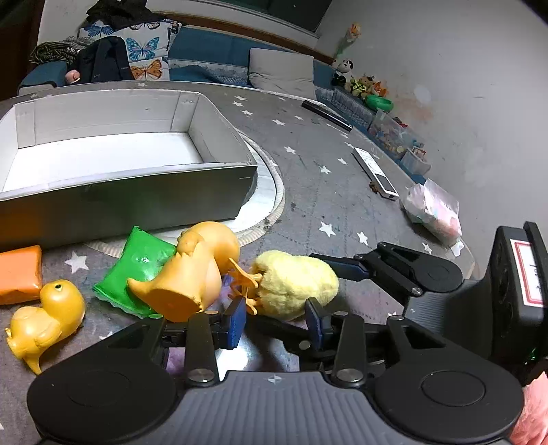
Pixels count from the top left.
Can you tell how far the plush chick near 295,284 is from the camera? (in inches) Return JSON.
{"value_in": 6}

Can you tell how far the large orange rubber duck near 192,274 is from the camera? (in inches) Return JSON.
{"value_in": 6}

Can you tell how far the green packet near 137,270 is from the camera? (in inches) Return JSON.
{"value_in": 6}

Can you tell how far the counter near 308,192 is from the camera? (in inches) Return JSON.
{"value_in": 14}

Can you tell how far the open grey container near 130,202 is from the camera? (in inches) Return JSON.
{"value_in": 7}

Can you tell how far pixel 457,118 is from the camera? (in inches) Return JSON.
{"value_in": 58}

